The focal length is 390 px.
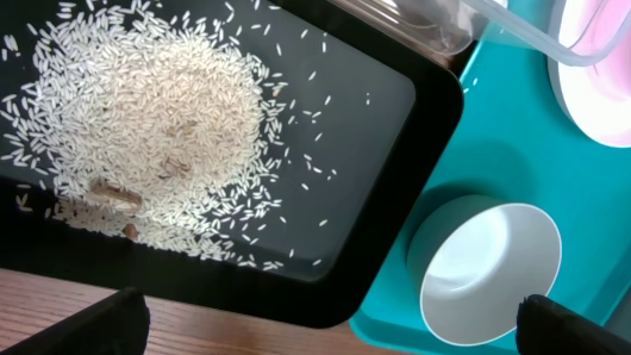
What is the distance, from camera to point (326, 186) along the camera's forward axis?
272 millimetres

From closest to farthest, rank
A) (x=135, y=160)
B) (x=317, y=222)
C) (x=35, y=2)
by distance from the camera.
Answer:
(x=35, y=2) → (x=135, y=160) → (x=317, y=222)

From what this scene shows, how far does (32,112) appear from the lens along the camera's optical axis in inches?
8.34

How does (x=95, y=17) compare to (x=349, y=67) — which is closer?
(x=95, y=17)

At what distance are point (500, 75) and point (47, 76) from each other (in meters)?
0.285

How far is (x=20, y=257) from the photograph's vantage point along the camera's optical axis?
211 millimetres

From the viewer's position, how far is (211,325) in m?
0.292

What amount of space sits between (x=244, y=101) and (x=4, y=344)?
0.219 metres

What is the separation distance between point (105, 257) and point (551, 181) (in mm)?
343

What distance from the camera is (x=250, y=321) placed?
0.300 metres

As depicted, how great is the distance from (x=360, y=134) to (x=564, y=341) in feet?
0.657

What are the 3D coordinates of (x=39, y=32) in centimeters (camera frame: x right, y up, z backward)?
(-13.9, 7.3, -20.0)

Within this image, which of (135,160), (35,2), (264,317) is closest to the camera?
(35,2)

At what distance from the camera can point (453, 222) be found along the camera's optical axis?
0.868 ft

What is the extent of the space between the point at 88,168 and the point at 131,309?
167 millimetres

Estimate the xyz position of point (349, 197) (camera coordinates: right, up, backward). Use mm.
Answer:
(25, -14, -279)

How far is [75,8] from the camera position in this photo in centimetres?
20.0

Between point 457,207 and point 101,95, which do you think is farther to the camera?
point 457,207

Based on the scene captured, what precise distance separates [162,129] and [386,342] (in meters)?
0.239

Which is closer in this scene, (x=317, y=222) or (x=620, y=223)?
(x=317, y=222)

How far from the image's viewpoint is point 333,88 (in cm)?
24.8

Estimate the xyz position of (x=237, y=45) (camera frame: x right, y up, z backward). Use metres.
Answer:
(-0.045, 0.076, -0.225)

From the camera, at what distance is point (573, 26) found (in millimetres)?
175
